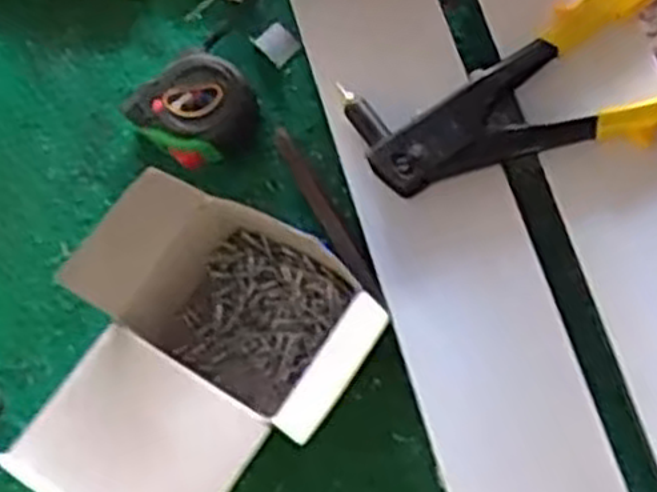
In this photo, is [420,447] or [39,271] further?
[39,271]

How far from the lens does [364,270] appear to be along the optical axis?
2.190ft

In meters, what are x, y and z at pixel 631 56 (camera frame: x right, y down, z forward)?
(0.229, -0.142, 0.679)

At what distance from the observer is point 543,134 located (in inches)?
23.76

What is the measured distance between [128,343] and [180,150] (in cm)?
15.6

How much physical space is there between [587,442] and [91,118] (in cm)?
42.9

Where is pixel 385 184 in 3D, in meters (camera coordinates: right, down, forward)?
(0.038, -0.041, 0.620)

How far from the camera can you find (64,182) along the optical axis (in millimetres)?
719

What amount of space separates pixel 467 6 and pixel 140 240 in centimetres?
30.8

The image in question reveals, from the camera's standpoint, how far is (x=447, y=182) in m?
0.621

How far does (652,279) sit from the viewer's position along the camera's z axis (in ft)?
2.009

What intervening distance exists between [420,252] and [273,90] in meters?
0.188

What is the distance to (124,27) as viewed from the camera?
29.39 inches

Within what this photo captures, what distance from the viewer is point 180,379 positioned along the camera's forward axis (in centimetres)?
57.9

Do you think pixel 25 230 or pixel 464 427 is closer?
pixel 464 427

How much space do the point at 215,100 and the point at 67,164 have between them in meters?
0.128

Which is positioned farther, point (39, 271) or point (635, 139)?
point (39, 271)

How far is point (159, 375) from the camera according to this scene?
57.9 centimetres

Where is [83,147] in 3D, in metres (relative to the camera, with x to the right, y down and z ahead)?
(-0.181, -0.075, 0.725)

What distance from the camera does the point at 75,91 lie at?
29.02 inches

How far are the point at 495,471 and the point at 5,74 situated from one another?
0.474 meters
